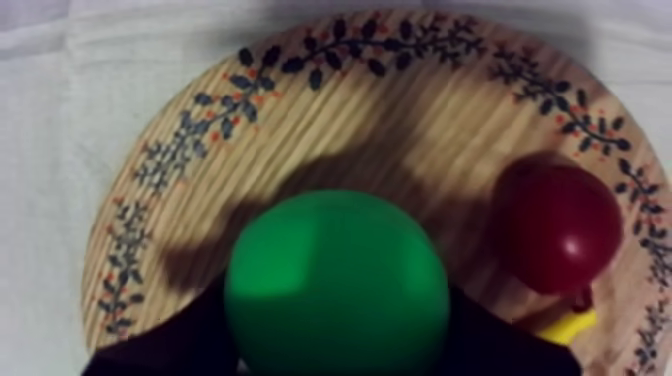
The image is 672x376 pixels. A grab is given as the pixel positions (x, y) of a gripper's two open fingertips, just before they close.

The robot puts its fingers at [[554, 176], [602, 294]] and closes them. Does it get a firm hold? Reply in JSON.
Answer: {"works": false, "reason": "finger_hits_object"}

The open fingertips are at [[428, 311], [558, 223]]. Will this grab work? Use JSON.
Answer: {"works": false, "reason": "finger_hits_object"}

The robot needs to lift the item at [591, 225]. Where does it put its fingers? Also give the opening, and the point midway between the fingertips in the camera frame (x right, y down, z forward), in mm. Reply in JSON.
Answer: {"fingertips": [[506, 307], [576, 139]], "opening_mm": 68, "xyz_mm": [72, 13, 129]}

